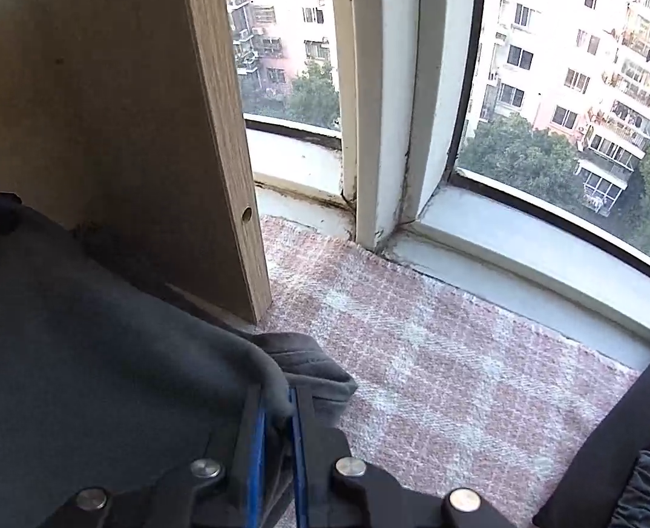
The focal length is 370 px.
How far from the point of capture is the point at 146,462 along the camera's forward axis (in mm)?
123

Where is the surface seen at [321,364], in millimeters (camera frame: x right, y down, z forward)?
(-1, 44, 160)

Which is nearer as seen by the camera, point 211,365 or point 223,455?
point 223,455

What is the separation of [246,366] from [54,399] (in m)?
0.097

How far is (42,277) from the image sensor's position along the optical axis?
165 mm

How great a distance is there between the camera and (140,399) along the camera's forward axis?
0.452 ft

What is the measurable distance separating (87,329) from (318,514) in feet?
0.479

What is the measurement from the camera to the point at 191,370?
0.465ft

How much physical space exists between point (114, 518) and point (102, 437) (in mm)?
93

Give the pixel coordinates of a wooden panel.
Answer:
(65,77)

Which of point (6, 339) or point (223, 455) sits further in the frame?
point (6, 339)

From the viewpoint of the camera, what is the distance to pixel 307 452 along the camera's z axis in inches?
3.15

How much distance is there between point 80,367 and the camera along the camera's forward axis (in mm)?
142

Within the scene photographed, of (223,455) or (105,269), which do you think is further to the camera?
(105,269)

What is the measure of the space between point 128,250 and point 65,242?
0.137ft

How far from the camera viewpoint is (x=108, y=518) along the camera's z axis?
5.2 cm

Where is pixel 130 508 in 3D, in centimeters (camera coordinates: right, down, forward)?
(-3.9, 5.0, 5.7)

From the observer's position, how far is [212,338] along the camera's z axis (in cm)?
15.1
